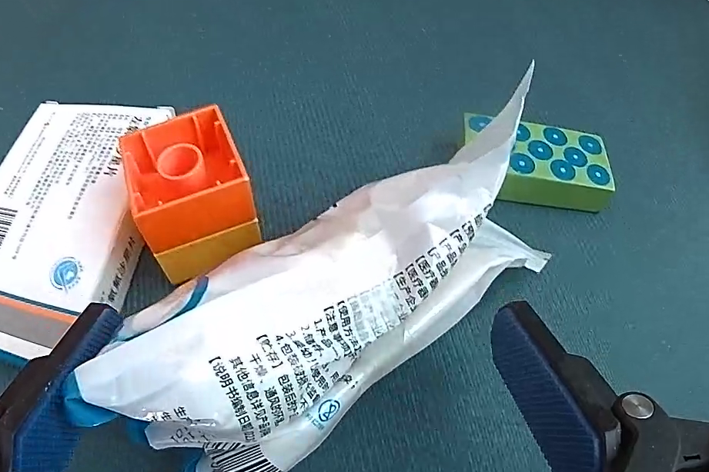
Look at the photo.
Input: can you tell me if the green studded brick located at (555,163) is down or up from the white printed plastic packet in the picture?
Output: up
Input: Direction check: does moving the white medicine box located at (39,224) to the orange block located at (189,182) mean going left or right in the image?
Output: right
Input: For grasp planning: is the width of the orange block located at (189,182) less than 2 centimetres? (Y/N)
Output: N
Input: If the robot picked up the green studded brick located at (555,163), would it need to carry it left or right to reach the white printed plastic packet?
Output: left
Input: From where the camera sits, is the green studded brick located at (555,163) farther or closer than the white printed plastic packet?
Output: farther
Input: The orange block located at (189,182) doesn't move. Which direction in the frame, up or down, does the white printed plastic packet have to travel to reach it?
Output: up
